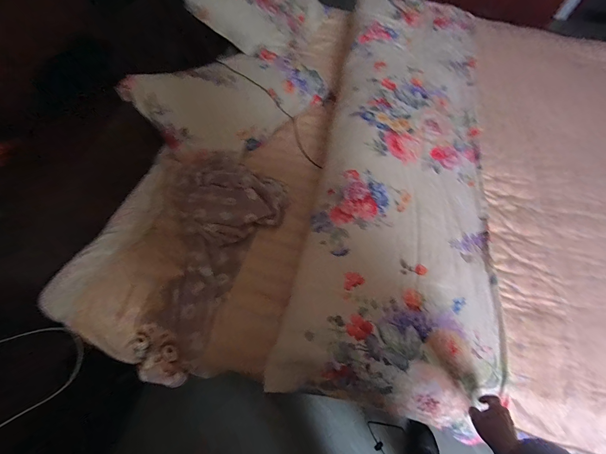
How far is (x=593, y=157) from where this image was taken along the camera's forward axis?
3.323 ft

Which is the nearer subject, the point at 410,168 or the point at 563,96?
the point at 410,168

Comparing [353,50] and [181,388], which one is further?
[353,50]

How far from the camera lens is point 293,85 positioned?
3.722ft

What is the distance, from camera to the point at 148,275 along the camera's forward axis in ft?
2.613

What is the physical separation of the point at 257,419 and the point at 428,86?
58.65 inches

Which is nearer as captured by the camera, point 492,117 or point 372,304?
point 372,304

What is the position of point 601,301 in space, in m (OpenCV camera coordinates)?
(0.810, 0.202, 0.773)

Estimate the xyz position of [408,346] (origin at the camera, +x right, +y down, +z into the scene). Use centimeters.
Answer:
(25.4, 28.8, 68.3)

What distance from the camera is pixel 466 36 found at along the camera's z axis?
4.488ft

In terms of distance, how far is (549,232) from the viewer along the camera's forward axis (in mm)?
880

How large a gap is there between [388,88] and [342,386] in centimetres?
99.5

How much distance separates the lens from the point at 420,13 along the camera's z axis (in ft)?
4.716

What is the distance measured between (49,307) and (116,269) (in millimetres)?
150

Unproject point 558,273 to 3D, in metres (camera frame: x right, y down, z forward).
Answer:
(0.737, 0.134, 0.819)

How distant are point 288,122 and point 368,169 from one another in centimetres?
43.3

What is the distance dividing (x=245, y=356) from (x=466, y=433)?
1.837 ft

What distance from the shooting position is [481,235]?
0.860m

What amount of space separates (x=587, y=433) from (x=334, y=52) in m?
1.607

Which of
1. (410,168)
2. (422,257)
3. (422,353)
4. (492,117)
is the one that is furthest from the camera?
(492,117)

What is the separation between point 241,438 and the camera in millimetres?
1070

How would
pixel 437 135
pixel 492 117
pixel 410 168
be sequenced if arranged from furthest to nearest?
pixel 492 117 > pixel 437 135 > pixel 410 168

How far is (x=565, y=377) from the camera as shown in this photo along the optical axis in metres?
0.696
